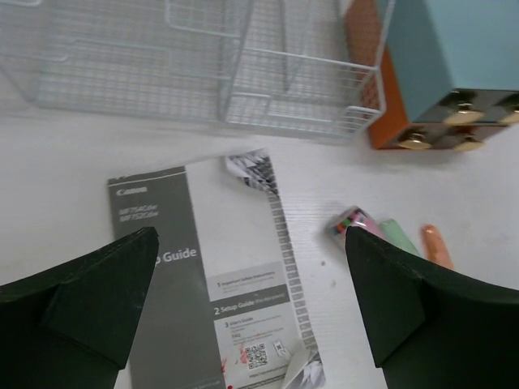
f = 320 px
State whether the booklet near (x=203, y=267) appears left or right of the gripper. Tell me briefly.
It's left for the booklet near (x=203, y=267).
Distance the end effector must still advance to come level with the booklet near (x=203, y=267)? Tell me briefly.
7.8cm ahead.
